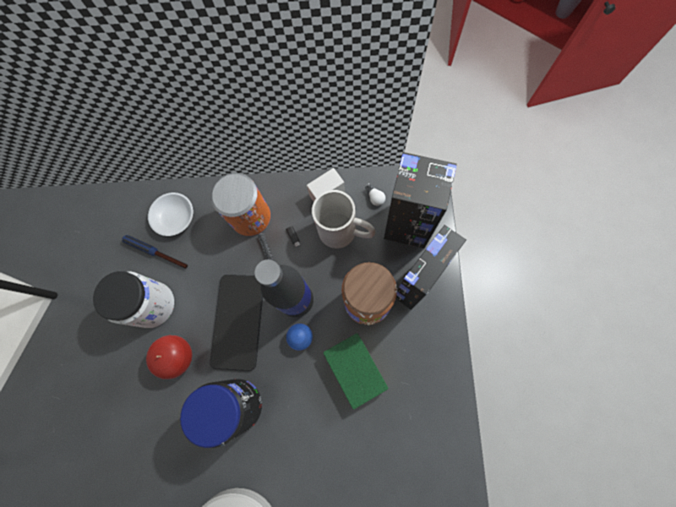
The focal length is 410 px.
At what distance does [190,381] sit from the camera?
0.686m

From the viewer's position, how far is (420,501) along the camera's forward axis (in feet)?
2.049

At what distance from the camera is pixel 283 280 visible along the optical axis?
0.516m

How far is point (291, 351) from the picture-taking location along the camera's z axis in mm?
690

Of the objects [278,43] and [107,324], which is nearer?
[107,324]

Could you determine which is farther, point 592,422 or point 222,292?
point 592,422

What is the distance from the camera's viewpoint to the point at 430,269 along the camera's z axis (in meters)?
0.545

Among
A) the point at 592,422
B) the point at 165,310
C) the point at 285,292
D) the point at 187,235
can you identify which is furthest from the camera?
the point at 592,422

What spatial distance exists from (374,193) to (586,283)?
39.97 inches

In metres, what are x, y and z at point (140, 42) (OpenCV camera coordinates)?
(-0.429, -0.458, 0.899)

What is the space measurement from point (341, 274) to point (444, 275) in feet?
0.581

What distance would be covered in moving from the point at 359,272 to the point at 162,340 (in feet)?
1.099

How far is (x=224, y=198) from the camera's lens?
0.647 m

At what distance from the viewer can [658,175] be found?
1.453 meters

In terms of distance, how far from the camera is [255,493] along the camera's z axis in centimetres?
63.3

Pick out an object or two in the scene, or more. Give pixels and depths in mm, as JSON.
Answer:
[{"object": "box", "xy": [419, 199], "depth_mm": 543}, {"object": "block", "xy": [325, 184], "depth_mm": 707}, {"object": "bulb", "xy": [375, 195], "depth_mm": 725}, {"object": "screwdriver", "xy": [149, 249], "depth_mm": 732}]

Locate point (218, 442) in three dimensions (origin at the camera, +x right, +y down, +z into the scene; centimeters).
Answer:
(-15.5, 24.5, 53.6)

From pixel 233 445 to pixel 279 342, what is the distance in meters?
0.174
